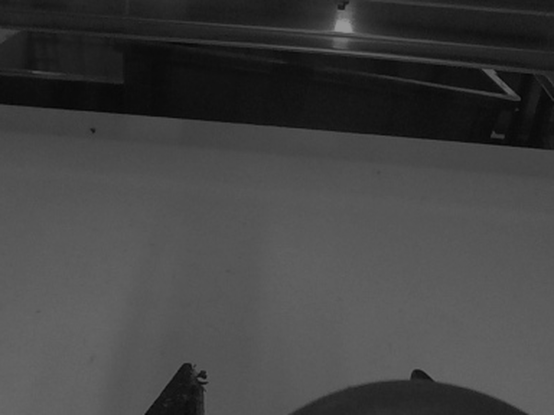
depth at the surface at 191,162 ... 40 cm
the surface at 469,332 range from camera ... 31 cm
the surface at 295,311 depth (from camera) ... 31 cm
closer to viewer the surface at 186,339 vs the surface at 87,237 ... the surface at 186,339
